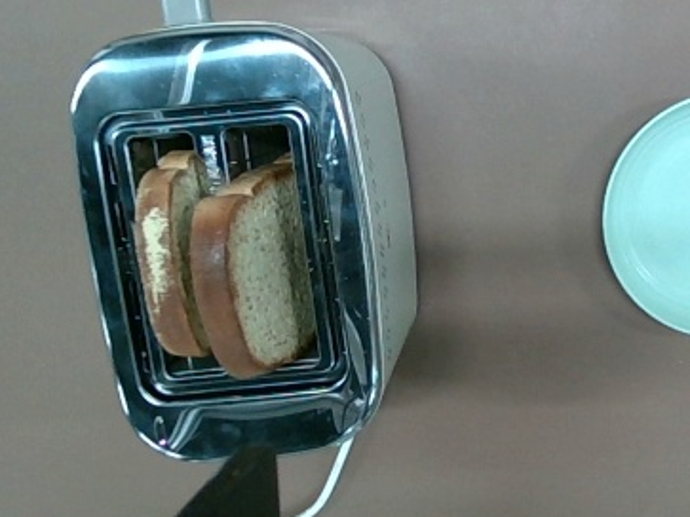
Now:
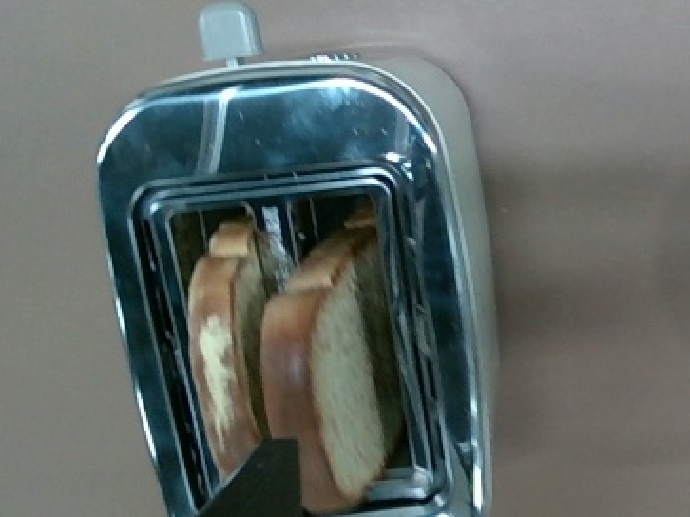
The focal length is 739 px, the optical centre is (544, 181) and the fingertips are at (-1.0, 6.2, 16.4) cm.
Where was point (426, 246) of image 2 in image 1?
[330, 168]
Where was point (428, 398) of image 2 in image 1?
[331, 298]
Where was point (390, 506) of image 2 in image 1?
[298, 387]
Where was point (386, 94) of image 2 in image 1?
[303, 48]
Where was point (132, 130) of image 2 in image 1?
[100, 71]
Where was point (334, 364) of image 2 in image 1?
[252, 256]
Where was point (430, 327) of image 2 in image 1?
[331, 235]
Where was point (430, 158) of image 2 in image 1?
[334, 98]
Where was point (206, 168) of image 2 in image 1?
[157, 102]
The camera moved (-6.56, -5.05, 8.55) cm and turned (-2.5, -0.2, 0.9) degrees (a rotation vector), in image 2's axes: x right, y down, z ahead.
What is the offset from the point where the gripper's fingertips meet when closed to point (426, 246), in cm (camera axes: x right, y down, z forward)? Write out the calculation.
Match in image 1: (330, 168)
Lens distortion: small
Corrected for the turn = (330, 168) rotated by (2.5, 0.2, -0.9) degrees = (332, 139)
Disparity in y = 139 − 246 = -107 px
Pixels from centre = 139 − 181 = -42 px
Depth = (focal length × move down − pixels from centre × move ahead) ÷ disparity = (739 × (-5.05) − (-42) × 8.55) ÷ (-107) = (-3731.95 − (-359.1)) ÷ (-107) = -3372.85 ÷ (-107) = 31.5 cm
Right of the camera = (x − centre x) × depth ÷ focal length = (426 − 544) × 31.5 ÷ 739 = -5.0 cm
Down from the camera = (y − centre y) × depth ÷ focal length = (246 − 181) × 31.5 ÷ 739 = 2.8 cm
From the fingertips = (right, down, depth) − fingertips = (-5.0, 2.8, 31.5) − (-1.0, 6.2, 16.4) = (-4.0, -3.4, 15.1) cm
Between the fingers? no
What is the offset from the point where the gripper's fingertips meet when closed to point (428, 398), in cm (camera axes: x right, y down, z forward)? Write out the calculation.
Match in image 1: (331, 298)
Lens distortion: small
Corrected for the turn = (331, 298) rotated by (2.5, 0.2, -0.9) degrees = (337, 268)
Disparity in y = 268 − 398 = -130 px
Pixels from centre = 268 − 181 = 87 px
Depth = (focal length × move down − pixels from centre × move ahead) ÷ disparity = (739 × (-5.05) − 87 × 8.55) ÷ (-130) = (-3731.95 − 743.85) ÷ (-130) = -4475.8 ÷ (-130) = 34.4 cm
Right of the camera = (x − centre x) × depth ÷ focal length = (428 − 544) × 34.4 ÷ 739 = -5.4 cm
Down from the camera = (y − centre y) × depth ÷ focal length = (398 − 181) × 34.4 ÷ 739 = 10.1 cm
From the fingertips = (right, down, depth) − fingertips = (-5.4, 10.1, 34.4) − (-1.0, 6.2, 16.4) = (-4.4, 3.9, 18.0) cm
Between the fingers? no
